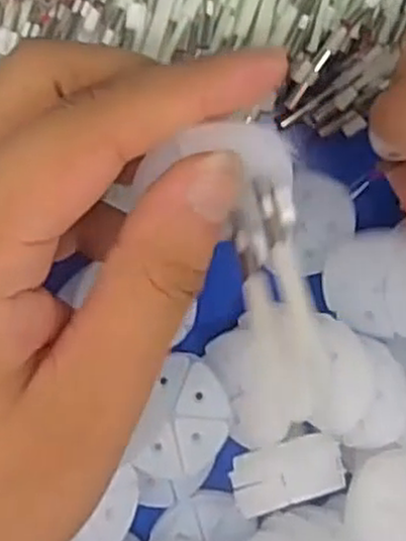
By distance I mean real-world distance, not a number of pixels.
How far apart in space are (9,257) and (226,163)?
5.0 cm

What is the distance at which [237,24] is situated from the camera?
0.232m

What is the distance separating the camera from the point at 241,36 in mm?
232

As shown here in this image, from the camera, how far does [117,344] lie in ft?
0.524

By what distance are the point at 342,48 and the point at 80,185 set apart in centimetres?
12.7

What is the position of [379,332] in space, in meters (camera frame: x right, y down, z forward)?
(0.059, 0.020, 0.254)

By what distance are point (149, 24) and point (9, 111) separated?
71mm

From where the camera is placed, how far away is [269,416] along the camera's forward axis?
25.6 centimetres

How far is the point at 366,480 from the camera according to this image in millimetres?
250

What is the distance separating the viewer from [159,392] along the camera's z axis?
25.7 cm

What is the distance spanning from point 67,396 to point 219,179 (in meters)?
0.055

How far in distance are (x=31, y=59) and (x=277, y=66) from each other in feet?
0.187

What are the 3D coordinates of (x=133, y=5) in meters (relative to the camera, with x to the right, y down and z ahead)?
(-0.021, -0.080, 0.216)

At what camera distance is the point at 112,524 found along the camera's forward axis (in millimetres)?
252

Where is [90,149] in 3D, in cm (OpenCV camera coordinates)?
(-2.3, -2.5, 14.9)

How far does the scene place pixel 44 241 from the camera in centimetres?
15.4

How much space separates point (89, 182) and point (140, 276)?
22mm

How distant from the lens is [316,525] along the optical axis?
0.870ft
